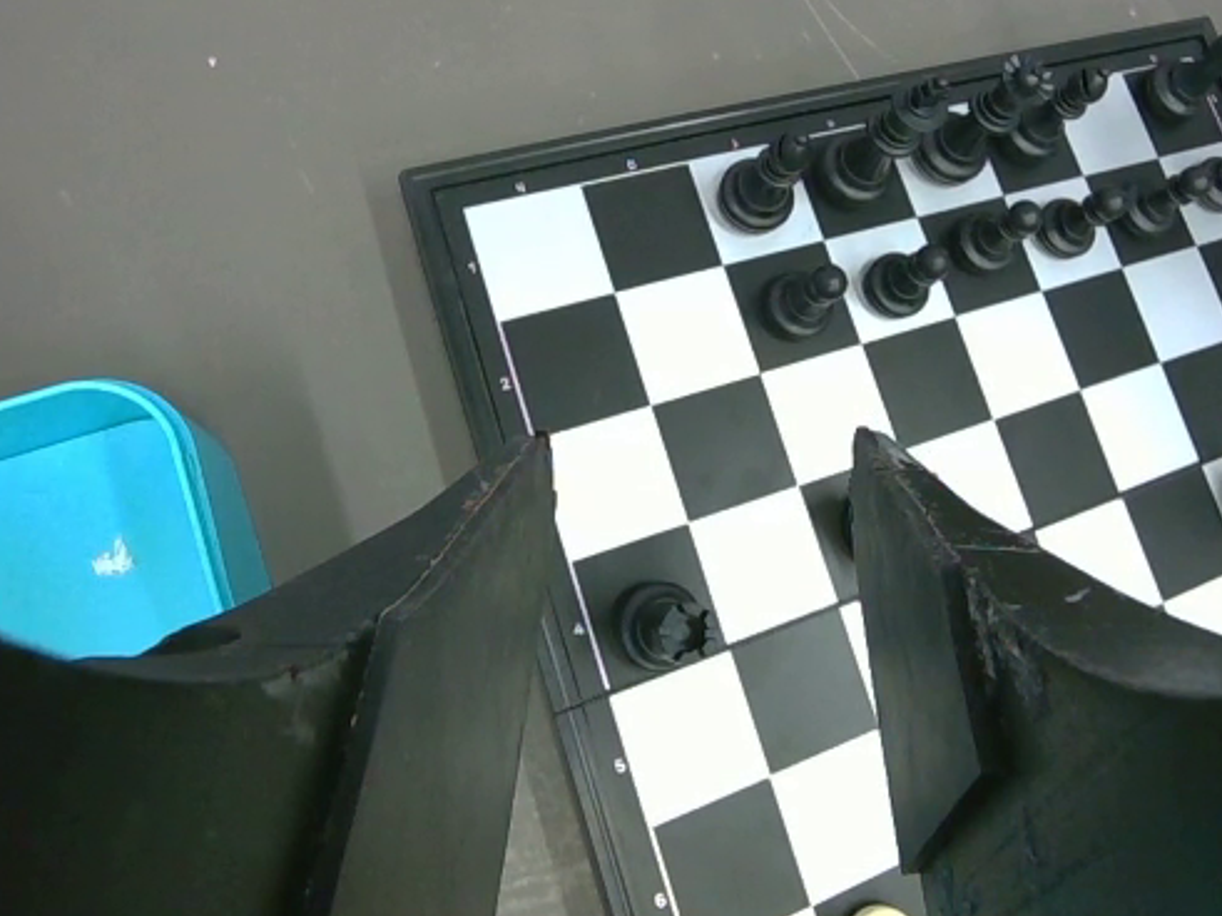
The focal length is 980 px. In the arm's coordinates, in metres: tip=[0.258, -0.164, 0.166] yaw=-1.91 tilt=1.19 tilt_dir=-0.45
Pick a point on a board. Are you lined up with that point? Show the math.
Board: pixel (1091, 394)
Going straight down, the gripper lands at: (576, 539)
Error right in the picture ~ 0.171 m
Error up in the picture ~ 0.052 m
Picture right, in the arm's axes = (cos(yaw), sin(yaw)) = (cos(-1.91), sin(-1.91)) = (-0.333, -0.943)
Picture up, in the arm's axes = (-sin(yaw), cos(yaw)) = (0.943, -0.333)
Move = error right * picture right + error up * picture up = 0.171 * (-0.333, -0.943) + 0.052 * (0.943, -0.333) = (-0.008, -0.179) m
Target = tip + move = (0.258, -0.164) + (-0.008, -0.179) = (0.250, -0.343) m
Length of the move = sqrt((-0.008)**2 + (-0.179)**2) = 0.179 m
Lined up (within 0.02 m)? 0.179 >= 0.02, so no
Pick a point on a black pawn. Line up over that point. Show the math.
Black pawn: pixel (897, 282)
Going straight down, the gripper lands at: (576, 539)
Error right in the picture ~ 0.094 m
Error up in the picture ~ 0.080 m
Picture right, in the arm's axes = (cos(yaw), sin(yaw)) = (cos(-1.91), sin(-1.91)) = (-0.333, -0.943)
Picture up, in the arm's axes = (-sin(yaw), cos(yaw)) = (0.943, -0.333)
Move = error right * picture right + error up * picture up = 0.094 * (-0.333, -0.943) + 0.080 * (0.943, -0.333) = (0.044, -0.115) m
Target = tip + move = (0.258, -0.164) + (0.044, -0.115) = (0.302, -0.279) m
Length of the move = sqrt(0.044**2 + (-0.115)**2) = 0.123 m
Already lined up (within 0.02 m)? 0.123 >= 0.02, so no
